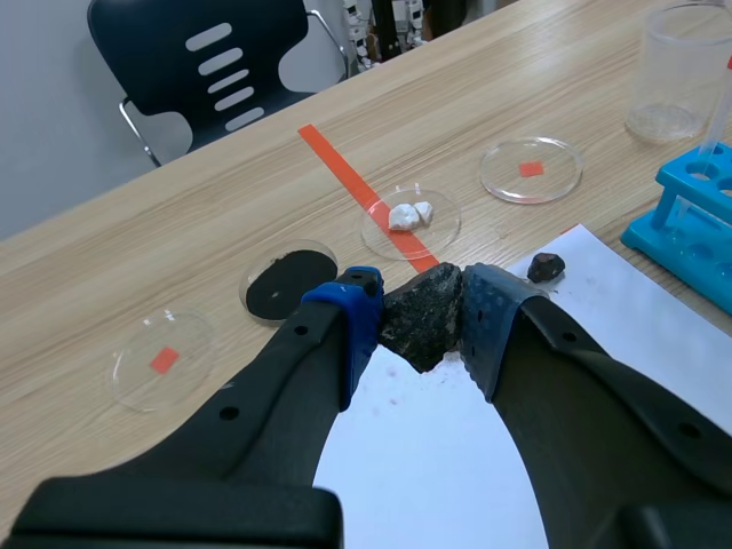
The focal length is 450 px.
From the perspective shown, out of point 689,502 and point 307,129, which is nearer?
point 689,502

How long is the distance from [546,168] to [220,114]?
3.168 ft

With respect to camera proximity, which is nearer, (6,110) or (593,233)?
(593,233)

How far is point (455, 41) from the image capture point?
618 mm

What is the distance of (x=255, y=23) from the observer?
3.468 ft

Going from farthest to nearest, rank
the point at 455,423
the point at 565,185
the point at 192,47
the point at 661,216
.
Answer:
the point at 192,47 → the point at 565,185 → the point at 661,216 → the point at 455,423

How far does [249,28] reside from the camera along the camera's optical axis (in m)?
1.057

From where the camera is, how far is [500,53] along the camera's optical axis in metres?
0.575

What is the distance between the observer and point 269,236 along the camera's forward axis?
44.1cm

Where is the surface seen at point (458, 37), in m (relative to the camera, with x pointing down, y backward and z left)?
(-0.343, -0.623, -0.123)

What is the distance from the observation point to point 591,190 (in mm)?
397

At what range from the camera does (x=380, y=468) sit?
11.16 inches

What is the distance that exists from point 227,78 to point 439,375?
104.4 cm

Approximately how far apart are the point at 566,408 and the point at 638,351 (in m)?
0.251

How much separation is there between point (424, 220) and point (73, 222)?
1.362 ft

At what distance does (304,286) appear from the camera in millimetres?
389

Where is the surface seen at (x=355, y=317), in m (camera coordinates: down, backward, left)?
(0.009, -0.115, 0.004)

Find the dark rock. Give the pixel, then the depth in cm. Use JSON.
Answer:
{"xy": [419, 316], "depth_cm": 13.3}
